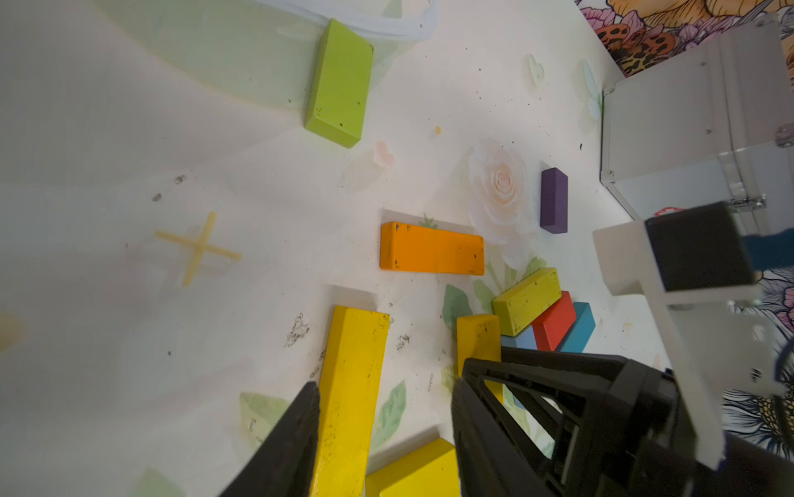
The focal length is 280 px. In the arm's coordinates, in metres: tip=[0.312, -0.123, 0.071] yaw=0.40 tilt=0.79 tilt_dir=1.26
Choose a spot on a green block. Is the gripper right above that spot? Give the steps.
Green block: pixel (340, 83)
Where the gripper would land: (323, 353)
Gap right in the image ≈ 0.005 m
Gap up in the image ≈ 0.139 m
Image right, in the arm's axes = (cos(yaw), sin(yaw)) = (cos(0.40), sin(0.40)) = (0.921, 0.389)
Image up, in the arm's axes = (-sin(yaw), cos(yaw)) = (-0.389, 0.921)
Move = gap right * image right + gap up * image up = 0.005 * (0.921, 0.389) + 0.139 * (-0.389, 0.921) = (-0.049, 0.130) m
Goal = tip + move = (0.312, -0.123) + (-0.049, 0.130) = (0.263, 0.007) m
Distance to move = sqrt((-0.049)^2 + 0.130^2) = 0.139 m
Lined up (within 0.02 m)? 0.139 >= 0.02, so no
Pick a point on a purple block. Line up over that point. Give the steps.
Purple block: pixel (553, 199)
Where the gripper would land: (323, 353)
Gap right in the image ≈ 0.244 m
Gap up in the image ≈ 0.108 m
Image right, in the arm's axes = (cos(yaw), sin(yaw)) = (cos(0.40), sin(0.40)) = (0.921, 0.389)
Image up, in the arm's axes = (-sin(yaw), cos(yaw)) = (-0.389, 0.921)
Move = gap right * image right + gap up * image up = 0.244 * (0.921, 0.389) + 0.108 * (-0.389, 0.921) = (0.183, 0.194) m
Goal = tip + move = (0.312, -0.123) + (0.183, 0.194) = (0.495, 0.071) m
Distance to move = sqrt(0.183^2 + 0.194^2) = 0.267 m
Lined up to begin with (within 0.02 m)? 0.267 >= 0.02, so no
